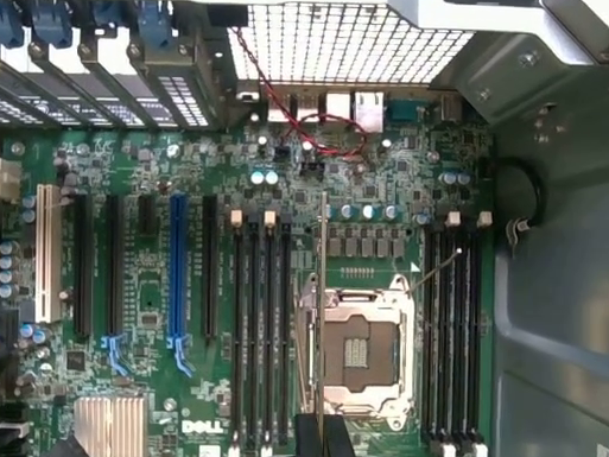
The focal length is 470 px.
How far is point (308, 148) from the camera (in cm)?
29.7
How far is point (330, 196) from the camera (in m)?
0.311
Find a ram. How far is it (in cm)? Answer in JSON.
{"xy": [286, 298], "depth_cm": 30.5}
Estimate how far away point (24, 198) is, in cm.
30.0
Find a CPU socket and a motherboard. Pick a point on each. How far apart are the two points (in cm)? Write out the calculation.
CPU socket: pixel (363, 350), depth ≈ 31.0 cm
Motherboard: pixel (144, 318), depth ≈ 30.8 cm
Offset across the image ≈ 14.7 cm
Depth offset = 31.0 - 30.8 = 0.2 cm
Total distance = √(offset across the image² + depth offset²) = √(14.7² + 0.2²) = 14.7 cm
